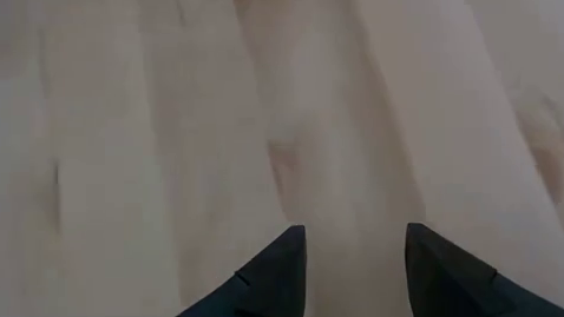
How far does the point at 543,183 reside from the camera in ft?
0.404

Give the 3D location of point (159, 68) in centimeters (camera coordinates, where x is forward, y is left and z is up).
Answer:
(17.5, 5.3, 3.9)

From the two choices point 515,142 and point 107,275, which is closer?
point 515,142

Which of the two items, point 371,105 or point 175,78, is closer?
point 371,105

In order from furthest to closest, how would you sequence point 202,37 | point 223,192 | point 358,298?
point 202,37
point 223,192
point 358,298

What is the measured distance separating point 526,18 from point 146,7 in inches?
6.40

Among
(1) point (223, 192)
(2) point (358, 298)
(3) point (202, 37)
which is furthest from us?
(3) point (202, 37)

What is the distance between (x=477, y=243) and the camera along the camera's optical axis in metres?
0.124

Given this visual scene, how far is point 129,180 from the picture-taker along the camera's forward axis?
16.4 cm

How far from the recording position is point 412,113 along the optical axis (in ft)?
0.463

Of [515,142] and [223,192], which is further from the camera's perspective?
[223,192]

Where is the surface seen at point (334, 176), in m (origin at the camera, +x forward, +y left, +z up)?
(0.142, -0.020, -0.007)

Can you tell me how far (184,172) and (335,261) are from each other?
7.0cm

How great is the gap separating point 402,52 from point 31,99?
0.551 feet

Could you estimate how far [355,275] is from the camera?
0.431 feet

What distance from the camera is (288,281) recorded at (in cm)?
7.4

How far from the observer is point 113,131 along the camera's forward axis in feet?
0.564

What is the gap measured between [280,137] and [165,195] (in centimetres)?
5.1

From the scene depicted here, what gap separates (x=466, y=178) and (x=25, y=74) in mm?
201

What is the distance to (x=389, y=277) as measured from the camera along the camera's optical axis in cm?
12.8

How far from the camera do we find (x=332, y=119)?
5.84 inches

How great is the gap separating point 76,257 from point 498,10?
0.635 ft

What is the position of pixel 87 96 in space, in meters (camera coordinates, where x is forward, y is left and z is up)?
(0.180, 0.086, 0.028)
